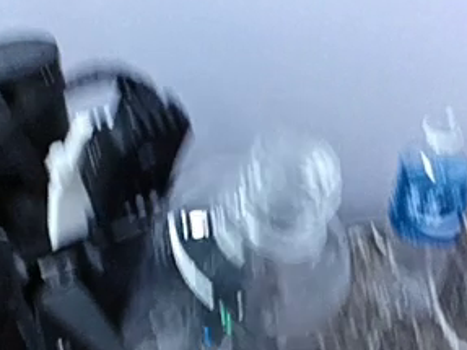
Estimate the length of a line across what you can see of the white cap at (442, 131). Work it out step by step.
Physical span ~ 3.4 cm
Edges: (436, 116), (451, 154)
Apparent span = sqrt((451 - 436)**2 + (154 - 116)**2) = 41 px
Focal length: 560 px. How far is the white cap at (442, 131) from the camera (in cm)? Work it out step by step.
Depth = focal length * physical span / apparent span = 560 * 3.4 / 41 = 46.4 cm
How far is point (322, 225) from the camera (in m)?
0.169
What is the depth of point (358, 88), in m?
0.596
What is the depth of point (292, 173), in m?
0.171
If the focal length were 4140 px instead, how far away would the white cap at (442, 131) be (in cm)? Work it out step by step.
Depth = focal length * physical span / apparent span = 4140 * 3.4 / 41 = 343.3 cm
